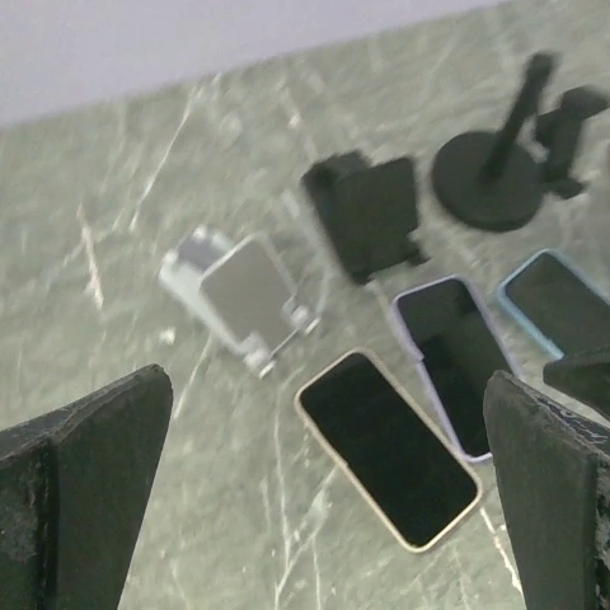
(1) Sideways direction to move the gripper toward the dark phone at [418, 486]?
A: right
B: left
Solution: A
(2) Considering only the image's vertical axis, to reach the dark phone, which way does the round-based stand at [493, 203] need to move?
A: up
B: down
Solution: B
(3) To line up with the round-based stand at [493, 203], should the gripper sidestep left or right?
A: right
B: left
Solution: A
